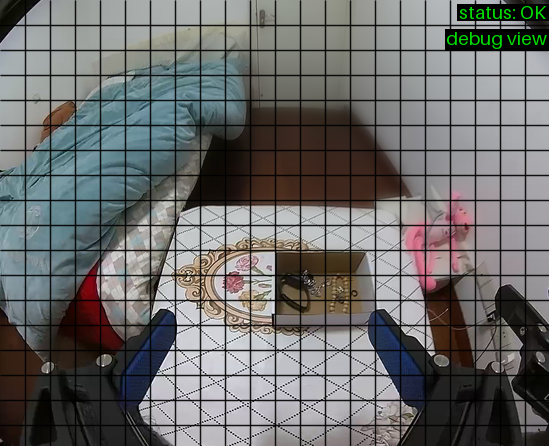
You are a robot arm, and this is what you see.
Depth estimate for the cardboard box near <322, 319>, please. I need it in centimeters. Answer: ~35.0 cm
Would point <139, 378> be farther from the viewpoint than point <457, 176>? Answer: no
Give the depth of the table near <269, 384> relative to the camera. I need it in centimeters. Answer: ~31.7 cm
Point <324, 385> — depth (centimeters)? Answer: ~31.4 cm
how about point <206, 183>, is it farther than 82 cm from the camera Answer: yes
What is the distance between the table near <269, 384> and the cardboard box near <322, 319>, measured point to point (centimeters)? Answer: ~14.2 cm
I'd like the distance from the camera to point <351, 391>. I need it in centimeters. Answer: ~30.4 cm
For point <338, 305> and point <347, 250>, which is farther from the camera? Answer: point <347, 250>
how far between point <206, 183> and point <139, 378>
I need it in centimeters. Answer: ~136.5 cm
